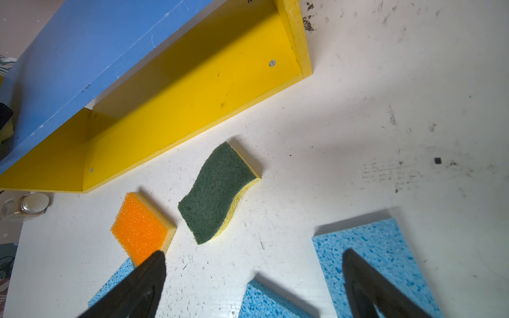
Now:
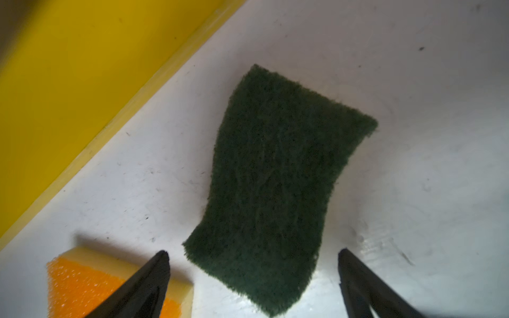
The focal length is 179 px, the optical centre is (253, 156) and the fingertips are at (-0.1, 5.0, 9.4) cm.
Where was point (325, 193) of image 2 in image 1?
[230, 196]
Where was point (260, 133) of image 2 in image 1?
[218, 167]
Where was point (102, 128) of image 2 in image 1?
[169, 144]
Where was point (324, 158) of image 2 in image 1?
[233, 184]
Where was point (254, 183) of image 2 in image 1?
[209, 185]
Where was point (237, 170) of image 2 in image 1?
[205, 178]
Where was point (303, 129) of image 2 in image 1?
[231, 171]
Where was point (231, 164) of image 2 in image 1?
[204, 175]
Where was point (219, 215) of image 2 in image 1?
[194, 193]
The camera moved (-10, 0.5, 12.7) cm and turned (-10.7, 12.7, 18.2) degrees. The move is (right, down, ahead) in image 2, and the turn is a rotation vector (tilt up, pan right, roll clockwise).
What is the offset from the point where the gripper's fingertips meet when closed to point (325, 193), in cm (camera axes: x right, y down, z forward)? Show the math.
Same point in image 1: (230, 196)
Lens distortion: small
With the camera's turn undone = (230, 196) rotated by (10.7, -12.7, -18.2) degrees = (199, 175)
Disparity in x = 199 − 325 = -126 px
Pixels from centre = 199 − 253 = -54 px
Depth = (focal length × move right − pixels from centre × move ahead) / disparity = (179 × (-10) − (-54) × 12.7) / (-126) = (-1790 − (-685.8)) / (-126) = -1104.2 / (-126) = 8.8 cm
Right of the camera = (x − centre x) × depth / focal length = (325 − 253) × 8.8 / 179 = 3.5 cm
Down from the camera = (y − centre y) × depth / focal length = (193 − 156) × 8.8 / 179 = 1.8 cm
From the fingertips = (right, down, depth) − fingertips = (3.5, 1.8, 8.8) − (-0.1, 5.0, 9.4) = (3.6, -3.2, -0.6) cm
Is that point where the fingertips would close? no
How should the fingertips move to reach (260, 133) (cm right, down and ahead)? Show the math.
Same point in image 1: (218, 167)
Lens distortion: small
With the camera's turn undone = (218, 167) rotated by (10.7, -12.7, -18.2) degrees = (175, 151)
Disparity in x = 175 − 260 = -85 px
Pixels from centre = 175 − 253 = -78 px
Depth = (focal length × move right − pixels from centre × move ahead) / disparity = (179 × (-10) − (-78) × 12.7) / (-85) = (-1790 − (-990.6)) / (-85) = -799.4 / (-85) = 9.4 cm
Right of the camera = (x − centre x) × depth / focal length = (260 − 253) × 9.4 / 179 = 0.4 cm
Down from the camera = (y − centre y) × depth / focal length = (133 − 156) × 9.4 / 179 = -1.2 cm
From the fingertips = (right, down, depth) − fingertips = (0.4, -1.2, 9.4) − (-0.1, 5.0, 9.4) = (0.5, -6.2, 0.0) cm
Is that point where the fingertips would close? no
